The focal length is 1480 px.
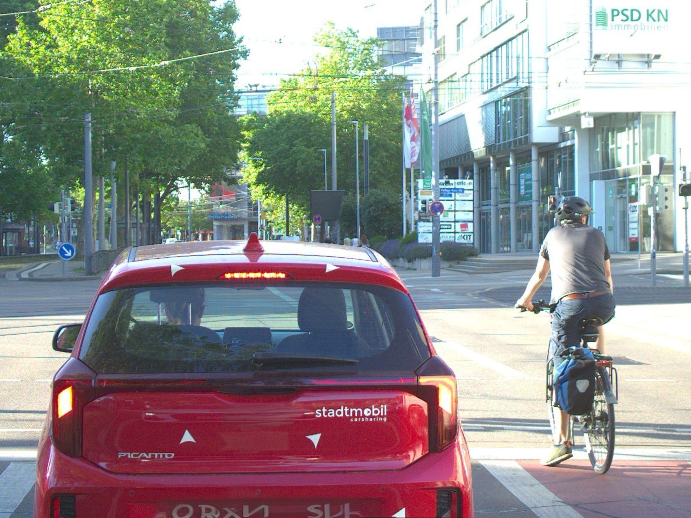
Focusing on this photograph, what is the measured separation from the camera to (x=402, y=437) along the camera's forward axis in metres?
5.17

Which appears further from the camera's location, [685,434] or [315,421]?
[685,434]

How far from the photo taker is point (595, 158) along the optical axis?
7547cm

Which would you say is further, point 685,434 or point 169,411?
point 685,434

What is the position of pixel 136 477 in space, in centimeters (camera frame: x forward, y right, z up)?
(510, -72, -75)

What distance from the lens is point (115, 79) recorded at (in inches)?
2431

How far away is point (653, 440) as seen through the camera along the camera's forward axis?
37.2 ft

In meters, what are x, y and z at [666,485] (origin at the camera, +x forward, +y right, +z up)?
(9.22, 1.99, -1.40)

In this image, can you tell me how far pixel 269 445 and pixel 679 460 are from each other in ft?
19.2

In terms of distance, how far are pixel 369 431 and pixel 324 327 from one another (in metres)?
1.25

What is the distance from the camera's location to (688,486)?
9349mm

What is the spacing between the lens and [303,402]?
5.13 metres

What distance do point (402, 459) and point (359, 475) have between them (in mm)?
172

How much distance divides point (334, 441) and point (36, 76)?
58359 mm

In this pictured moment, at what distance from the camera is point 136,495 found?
505cm

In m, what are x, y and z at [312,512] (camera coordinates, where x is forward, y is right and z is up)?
(5.08, -0.11, -0.86)

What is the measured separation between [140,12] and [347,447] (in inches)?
2348

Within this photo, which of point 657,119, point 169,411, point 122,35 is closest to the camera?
point 169,411

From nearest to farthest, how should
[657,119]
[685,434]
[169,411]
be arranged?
1. [169,411]
2. [685,434]
3. [657,119]

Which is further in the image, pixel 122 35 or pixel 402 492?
pixel 122 35

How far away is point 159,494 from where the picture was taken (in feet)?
16.7

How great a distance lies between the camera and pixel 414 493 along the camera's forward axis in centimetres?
515

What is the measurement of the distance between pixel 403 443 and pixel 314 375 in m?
0.39
